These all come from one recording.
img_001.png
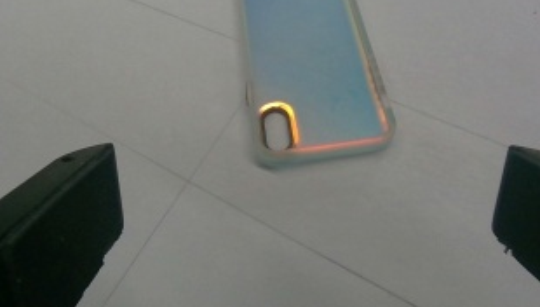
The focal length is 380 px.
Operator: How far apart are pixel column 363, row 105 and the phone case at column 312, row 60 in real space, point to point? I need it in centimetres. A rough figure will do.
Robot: 4 cm.
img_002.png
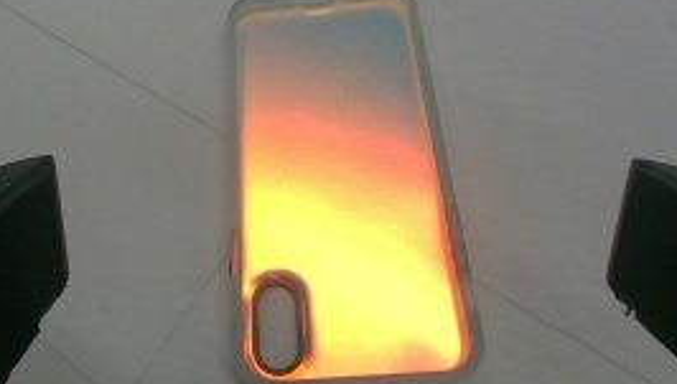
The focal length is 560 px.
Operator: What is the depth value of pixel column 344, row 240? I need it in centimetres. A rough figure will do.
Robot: 19 cm.
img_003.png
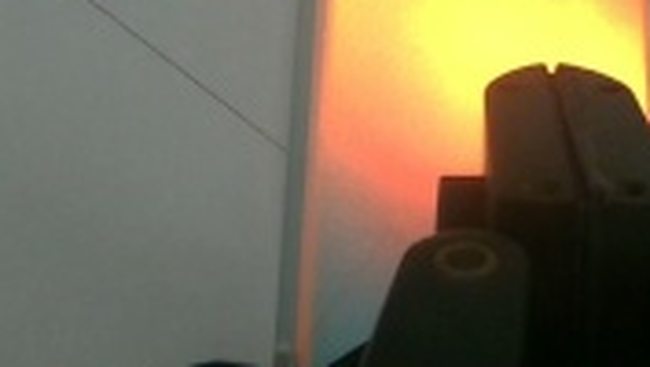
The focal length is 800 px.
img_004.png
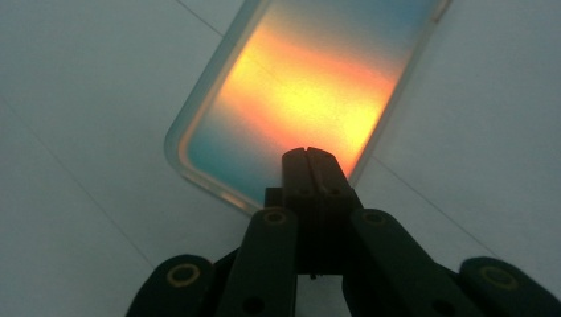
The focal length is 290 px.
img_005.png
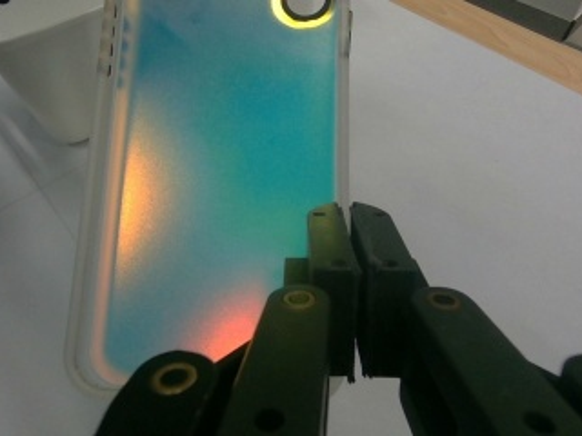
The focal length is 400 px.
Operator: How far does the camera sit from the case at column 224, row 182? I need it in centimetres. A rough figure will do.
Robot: 11 cm.
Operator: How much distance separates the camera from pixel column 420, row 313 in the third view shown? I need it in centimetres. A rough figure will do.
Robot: 6 cm.
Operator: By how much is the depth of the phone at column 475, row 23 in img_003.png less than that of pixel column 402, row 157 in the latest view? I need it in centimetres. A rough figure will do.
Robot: 14 cm.
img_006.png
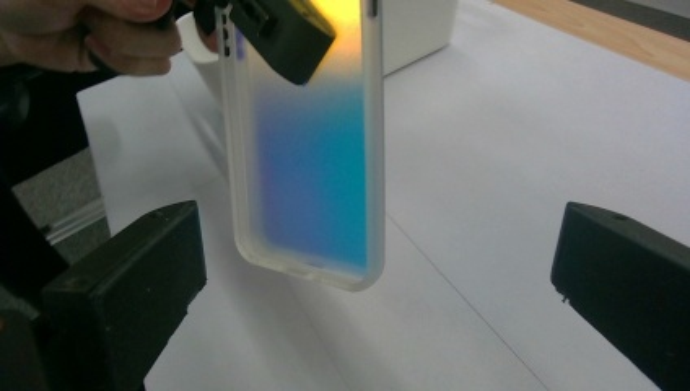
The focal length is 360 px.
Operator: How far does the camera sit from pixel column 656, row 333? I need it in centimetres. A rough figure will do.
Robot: 7 cm.
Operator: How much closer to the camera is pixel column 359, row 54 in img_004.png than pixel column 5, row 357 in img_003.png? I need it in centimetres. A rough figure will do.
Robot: 6 cm.
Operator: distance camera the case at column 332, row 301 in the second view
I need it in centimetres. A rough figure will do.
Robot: 18 cm.
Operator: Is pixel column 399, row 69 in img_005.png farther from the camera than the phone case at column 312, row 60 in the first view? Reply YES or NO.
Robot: YES.
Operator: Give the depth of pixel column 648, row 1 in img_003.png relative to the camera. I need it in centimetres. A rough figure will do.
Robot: 16 cm.
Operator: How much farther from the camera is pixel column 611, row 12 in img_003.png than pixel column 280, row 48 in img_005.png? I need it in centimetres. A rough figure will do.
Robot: 4 cm.
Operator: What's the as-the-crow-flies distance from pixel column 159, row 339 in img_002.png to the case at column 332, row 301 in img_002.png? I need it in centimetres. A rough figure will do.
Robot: 6 cm.
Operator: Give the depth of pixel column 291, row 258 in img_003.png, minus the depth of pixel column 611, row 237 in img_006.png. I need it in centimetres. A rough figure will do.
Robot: 9 cm.
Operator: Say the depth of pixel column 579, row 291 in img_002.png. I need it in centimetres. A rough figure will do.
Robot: 19 cm.
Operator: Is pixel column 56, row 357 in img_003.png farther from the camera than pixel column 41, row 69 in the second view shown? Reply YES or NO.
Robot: NO.
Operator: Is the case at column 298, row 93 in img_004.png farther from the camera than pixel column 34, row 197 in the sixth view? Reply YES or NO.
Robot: NO.
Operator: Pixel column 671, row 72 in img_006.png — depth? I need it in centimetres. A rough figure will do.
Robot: 36 cm.
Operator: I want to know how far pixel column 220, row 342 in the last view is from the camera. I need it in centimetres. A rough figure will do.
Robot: 24 cm.
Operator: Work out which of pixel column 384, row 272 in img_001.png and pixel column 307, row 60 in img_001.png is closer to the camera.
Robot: Pixel column 384, row 272 in img_001.png.
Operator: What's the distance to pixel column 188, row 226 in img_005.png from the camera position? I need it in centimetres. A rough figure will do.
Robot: 11 cm.
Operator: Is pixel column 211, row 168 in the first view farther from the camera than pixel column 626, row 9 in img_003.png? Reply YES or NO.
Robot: YES.
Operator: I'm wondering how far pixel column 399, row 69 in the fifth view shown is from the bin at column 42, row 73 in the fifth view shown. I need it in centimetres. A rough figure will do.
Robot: 29 cm.
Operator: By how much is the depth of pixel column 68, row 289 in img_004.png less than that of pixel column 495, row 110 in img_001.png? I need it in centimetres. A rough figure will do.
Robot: 8 cm.
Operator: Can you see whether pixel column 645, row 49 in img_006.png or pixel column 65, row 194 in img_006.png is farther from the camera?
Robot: Pixel column 65, row 194 in img_006.png.
